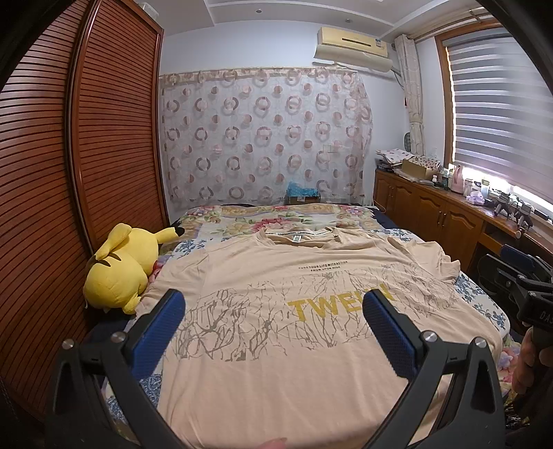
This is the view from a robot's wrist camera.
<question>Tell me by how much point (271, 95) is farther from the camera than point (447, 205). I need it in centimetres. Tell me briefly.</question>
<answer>By about 65.1 cm.</answer>
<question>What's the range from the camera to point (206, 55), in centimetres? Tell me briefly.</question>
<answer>I'd say 157.3 cm.</answer>
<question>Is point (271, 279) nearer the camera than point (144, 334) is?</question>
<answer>no</answer>
